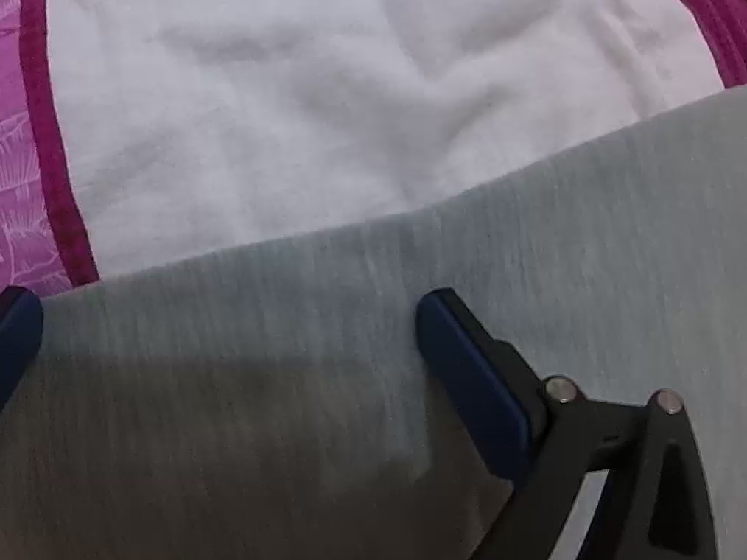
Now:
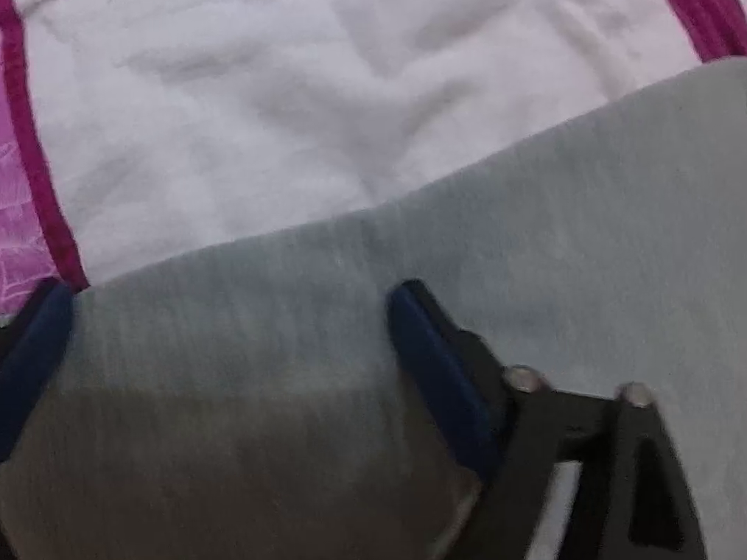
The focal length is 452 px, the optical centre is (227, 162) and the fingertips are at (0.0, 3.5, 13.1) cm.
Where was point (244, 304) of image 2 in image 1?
[272, 306]
